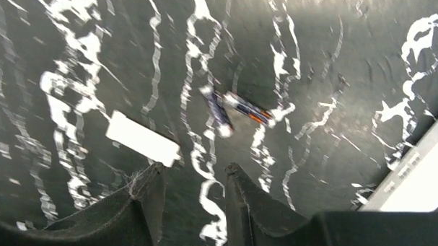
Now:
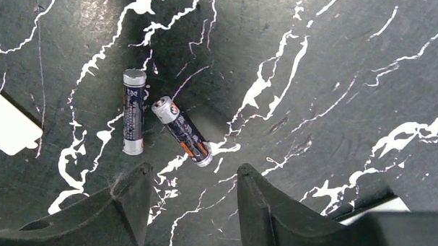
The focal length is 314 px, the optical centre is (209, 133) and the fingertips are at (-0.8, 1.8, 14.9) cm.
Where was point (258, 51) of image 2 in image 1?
[265, 38]
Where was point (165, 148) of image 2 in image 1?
[243, 125]
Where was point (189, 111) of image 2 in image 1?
[247, 95]
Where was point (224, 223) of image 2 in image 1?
[322, 174]
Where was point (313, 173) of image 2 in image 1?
[365, 101]
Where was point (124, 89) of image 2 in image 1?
[204, 99]
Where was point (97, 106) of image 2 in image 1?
[197, 117]
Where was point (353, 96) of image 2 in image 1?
[350, 29]
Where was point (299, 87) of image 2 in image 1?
[306, 45]
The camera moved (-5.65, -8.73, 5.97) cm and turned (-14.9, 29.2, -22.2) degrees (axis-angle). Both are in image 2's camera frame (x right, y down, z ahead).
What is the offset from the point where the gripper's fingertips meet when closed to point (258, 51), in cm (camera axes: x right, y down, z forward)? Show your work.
In image 1: (265, 38)
Lens distortion: small
Without the rotation = (265, 38) rotated by (14.9, -29.2, 22.2) degrees = (156, -62)
Shift in y = -62 - 51 = -113 px
Pixels from centre = -62 - 133 = -195 px
Depth = (focal length · move down - pixels from centre · move ahead) / shift = (314 · (-8.73) - (-195) · 5.97) / (-113) = (-2741.22 - (-1164.15)) / (-113) = -1577.07 / (-113) = 14.0 cm
Right of the camera = (x - centre x) · depth / focal length = (258 - 209) · 14.0 / 314 = 2.2 cm
Down from the camera = (y - centre y) · depth / focal length = (51 - 133) · 14.0 / 314 = -3.7 cm
Offset = (right, down, depth) - fingertips = (2.2, -3.7, 14.0) - (-0.8, 1.8, 14.9) = (3.0, -5.5, -0.9) cm
Between the fingers? no
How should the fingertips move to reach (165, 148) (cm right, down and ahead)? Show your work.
In image 1: (243, 125)
Lens distortion: small
Without the rotation = (243, 125) rotated by (14.9, -29.2, 22.2) degrees = (95, 19)
Shift in y = 19 - 148 = -129 px
Pixels from centre = 19 - 133 = -114 px
Depth = (focal length · move down - pixels from centre · move ahead) / shift = (314 · (-8.73) - (-114) · 5.97) / (-129) = (-2741.22 - (-680.58)) / (-129) = -2060.64 / (-129) = 16.0 cm
Right of the camera = (x - centre x) · depth / focal length = (165 - 209) · 16.0 / 314 = -2.2 cm
Down from the camera = (y - centre y) · depth / focal length = (148 - 133) · 16.0 / 314 = 0.8 cm
Offset = (right, down, depth) - fingertips = (-2.2, 0.8, 16.0) - (-0.8, 1.8, 14.9) = (-1.4, -1.0, 1.1) cm
Between the fingers? maybe
